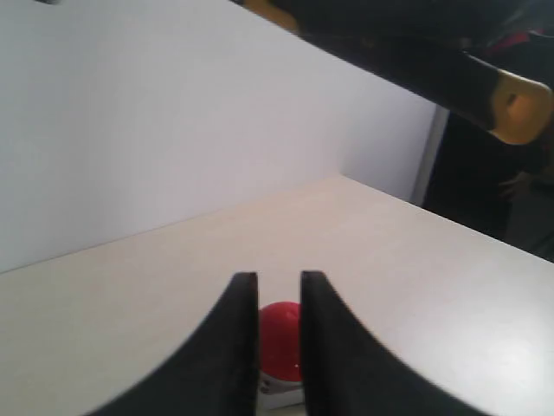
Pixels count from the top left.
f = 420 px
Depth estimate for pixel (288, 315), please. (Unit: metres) 0.429 m.
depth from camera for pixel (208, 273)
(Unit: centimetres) 61.1 cm.
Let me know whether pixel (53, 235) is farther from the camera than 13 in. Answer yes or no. Yes.
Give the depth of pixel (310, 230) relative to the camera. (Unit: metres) 0.790 m.
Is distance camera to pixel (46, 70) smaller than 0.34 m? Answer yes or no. No.
